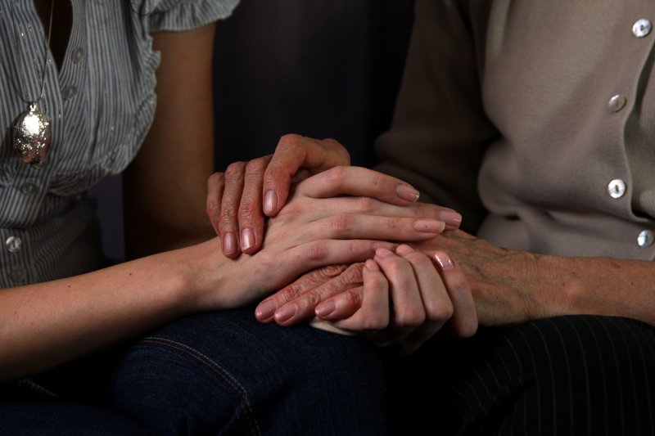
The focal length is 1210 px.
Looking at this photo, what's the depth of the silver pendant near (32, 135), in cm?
Maybe 87.4 cm.
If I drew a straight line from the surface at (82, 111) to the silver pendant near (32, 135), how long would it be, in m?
It's about 0.063 m.
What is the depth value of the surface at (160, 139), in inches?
About 41.4 in.
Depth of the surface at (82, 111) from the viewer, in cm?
I'd say 92.8 cm.
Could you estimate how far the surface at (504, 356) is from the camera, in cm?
78.1 cm from the camera.
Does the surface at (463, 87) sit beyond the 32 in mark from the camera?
Yes
